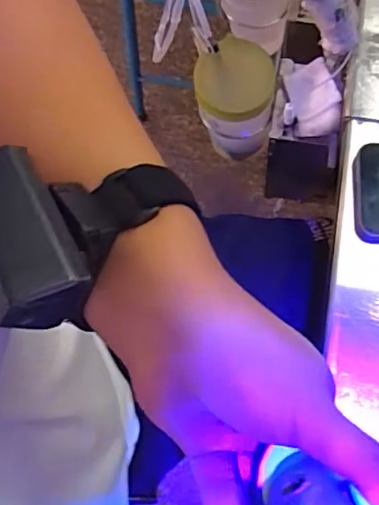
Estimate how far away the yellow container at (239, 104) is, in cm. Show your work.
Edge pixels: (230, 33), (230, 159)
True span: about 12.4 cm
Span in pixels = 159 - 33 = 126 px
Focal length: about 570 px
Depth = focal length * true span / span in pixels = 570 * 12.4 / 126 = 56.1 cm
